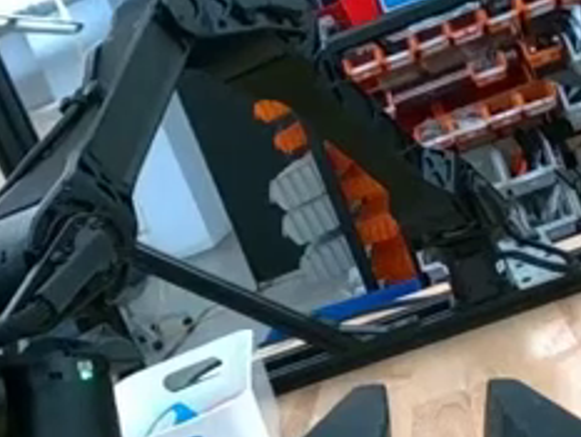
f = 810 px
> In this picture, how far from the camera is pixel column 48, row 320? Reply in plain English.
Roughly 0.366 metres from the viewpoint.
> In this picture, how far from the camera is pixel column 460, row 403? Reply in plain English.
Roughly 0.603 metres from the viewpoint.
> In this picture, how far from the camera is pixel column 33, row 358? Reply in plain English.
Roughly 0.371 metres from the viewpoint.
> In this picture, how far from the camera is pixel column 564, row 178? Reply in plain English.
Roughly 2.258 metres from the viewpoint.
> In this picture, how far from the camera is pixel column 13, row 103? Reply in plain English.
Roughly 0.777 metres from the viewpoint.
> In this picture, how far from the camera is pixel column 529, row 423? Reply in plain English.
Roughly 0.086 metres from the viewpoint.
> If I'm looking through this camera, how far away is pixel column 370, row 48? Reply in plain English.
About 2.355 metres from the camera.
